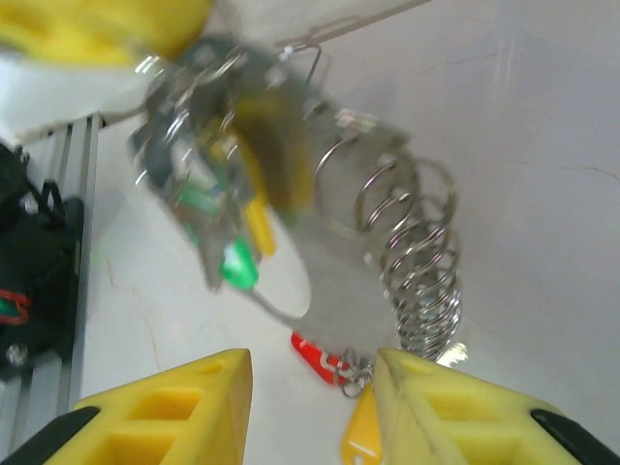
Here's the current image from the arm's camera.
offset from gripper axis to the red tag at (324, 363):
0.7 cm right, 10.1 cm down
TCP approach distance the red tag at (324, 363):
10.0 cm
